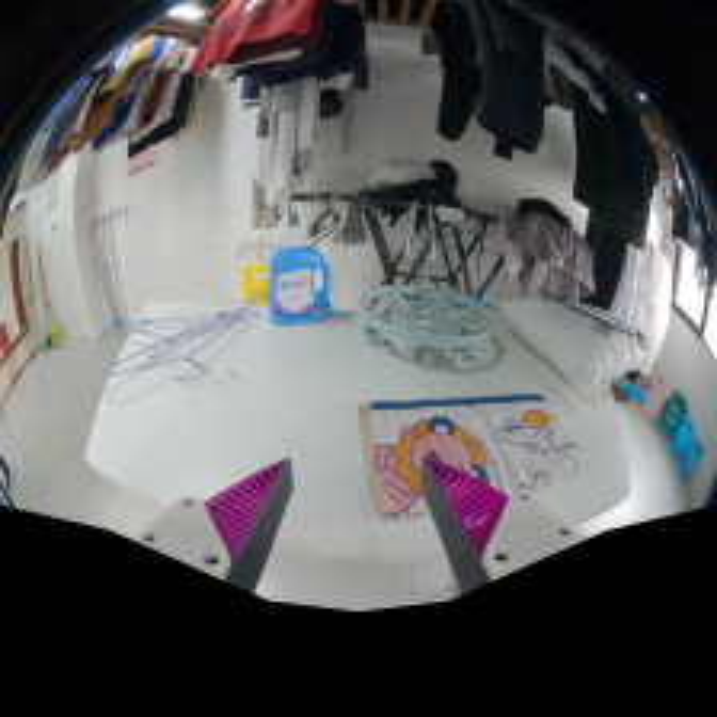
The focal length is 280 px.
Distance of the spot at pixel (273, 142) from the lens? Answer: Maybe 0.806 metres.
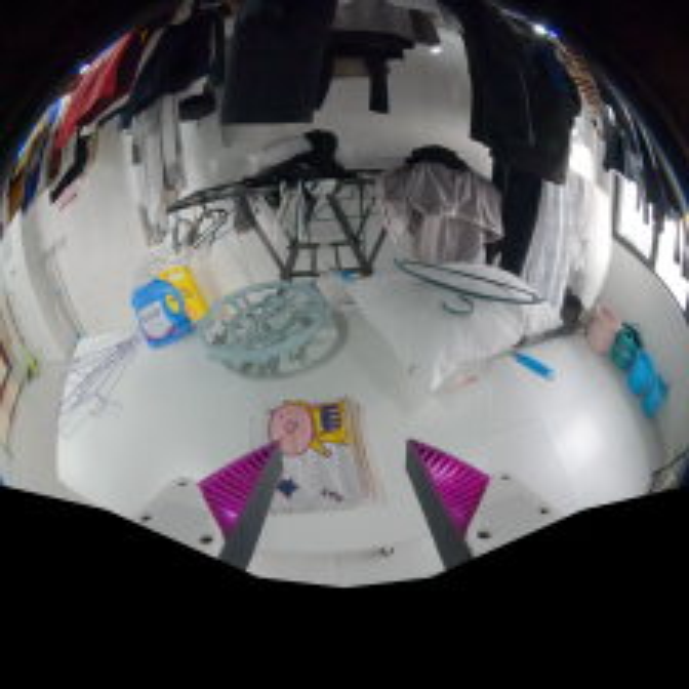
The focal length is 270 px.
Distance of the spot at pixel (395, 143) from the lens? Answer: Maybe 1.272 metres.
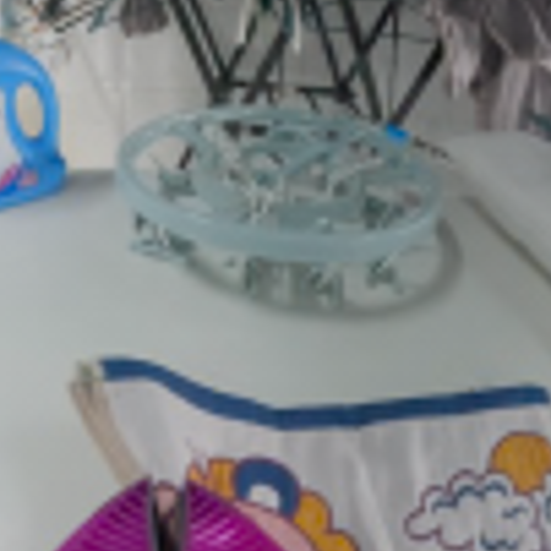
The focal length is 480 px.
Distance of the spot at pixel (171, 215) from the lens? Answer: Maybe 0.355 metres.
